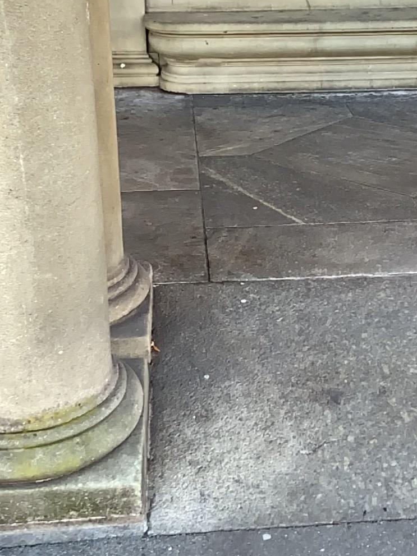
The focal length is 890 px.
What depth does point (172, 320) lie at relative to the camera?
3.09 metres

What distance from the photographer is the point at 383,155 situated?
4.60m

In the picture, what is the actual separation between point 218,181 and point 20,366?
2345mm

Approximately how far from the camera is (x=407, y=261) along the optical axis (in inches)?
136

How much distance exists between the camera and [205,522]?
221 cm

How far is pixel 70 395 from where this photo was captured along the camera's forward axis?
2.20 meters

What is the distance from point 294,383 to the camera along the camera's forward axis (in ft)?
8.98

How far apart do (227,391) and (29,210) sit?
100 cm

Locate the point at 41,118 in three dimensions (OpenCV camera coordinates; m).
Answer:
(-0.35, -0.34, 1.90)

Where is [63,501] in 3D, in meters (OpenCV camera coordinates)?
(-0.35, 0.53, 2.20)

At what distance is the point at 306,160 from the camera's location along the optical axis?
457cm

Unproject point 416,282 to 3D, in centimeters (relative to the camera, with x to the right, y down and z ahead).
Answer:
(78, 2, 331)

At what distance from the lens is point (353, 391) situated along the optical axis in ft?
8.81

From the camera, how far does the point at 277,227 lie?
380cm
